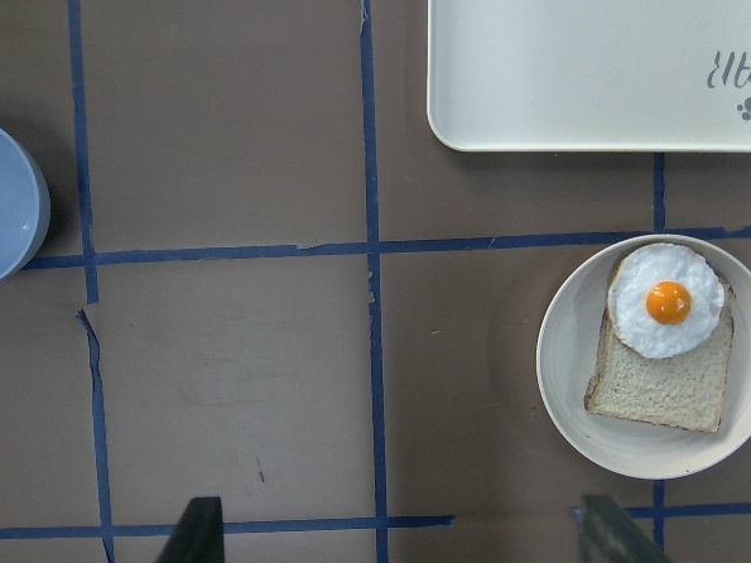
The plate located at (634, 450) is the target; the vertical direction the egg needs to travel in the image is down.
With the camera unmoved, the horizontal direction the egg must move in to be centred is left.
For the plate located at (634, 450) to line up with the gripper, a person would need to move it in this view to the left.
